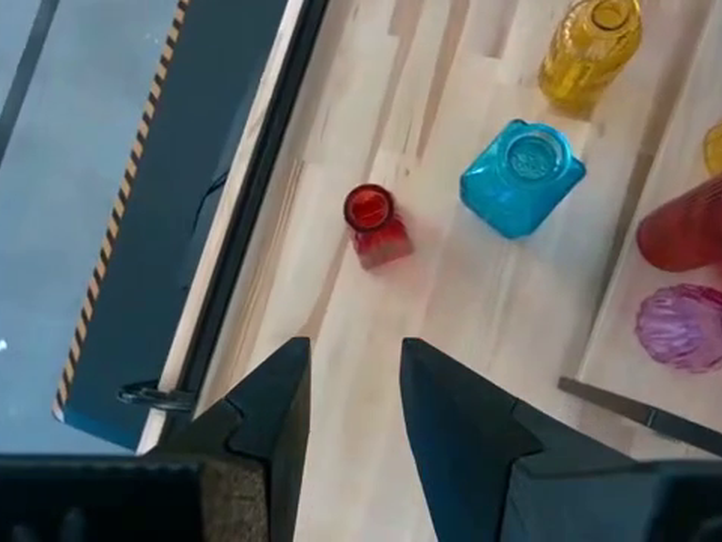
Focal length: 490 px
Q1. The point at (x=193, y=115) is how far from the camera in millimeters? Tell me briefly.
A1. 1433 mm.

Q2. From the point at (x=650, y=286), how far is the point at (x=650, y=292) in millimeters? Tell me briefly.
A2. Roughly 5 mm.

Q3. Camera distance of the point at (x=202, y=26) in millimeters? Tell me briefly.
A3. I'd estimate 1474 mm.

Q4. From the camera's point of view, is the point at (x=650, y=292) or the point at (x=274, y=241) farther away? Tell me briefly.
A4. the point at (x=274, y=241)

Q5. Is it the point at (x=650, y=286) or the point at (x=149, y=199) that's closer to the camera? Tell me briefly.
A5. It's the point at (x=650, y=286).

Q6. Checking: how far is the point at (x=208, y=255) from my camera right now in millimeters? Tell me briefly.
A6. It's roughly 480 mm from the lens.

Q7. Work out how far the point at (x=149, y=199) is from the point at (x=193, y=115). I need it in millimeters. Tell me briefly.
A7. I get 287 mm.

